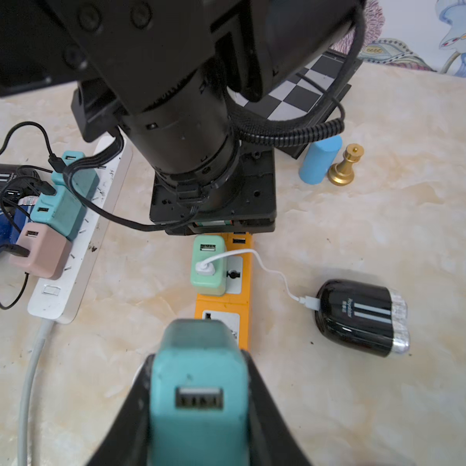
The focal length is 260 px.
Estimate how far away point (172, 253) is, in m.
0.301
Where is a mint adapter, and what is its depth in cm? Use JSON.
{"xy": [208, 270], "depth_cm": 21.0}
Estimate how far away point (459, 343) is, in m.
0.238
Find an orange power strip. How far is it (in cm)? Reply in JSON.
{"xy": [222, 303], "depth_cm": 24.1}
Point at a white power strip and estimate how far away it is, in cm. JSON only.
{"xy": [56, 299], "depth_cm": 26.2}
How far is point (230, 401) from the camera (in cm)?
6.7
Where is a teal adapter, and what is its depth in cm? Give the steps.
Pixel: (199, 404)
Edge pixels: (149, 393), (248, 392)
Size in the image = √((248 - 149)² + (393 - 392)²) = 99 px
Physical size ≈ 2.6 cm
Depth = focal length × physical size / size in the image = 260 × 2.6 / 99 = 6.8 cm
